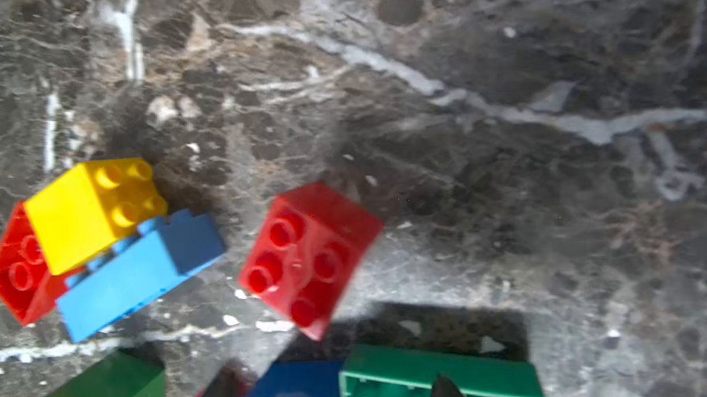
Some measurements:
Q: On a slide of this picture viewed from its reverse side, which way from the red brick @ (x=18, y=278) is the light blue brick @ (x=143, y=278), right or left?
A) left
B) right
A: A
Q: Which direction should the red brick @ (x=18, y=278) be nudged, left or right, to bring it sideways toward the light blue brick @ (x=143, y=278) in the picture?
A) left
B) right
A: B
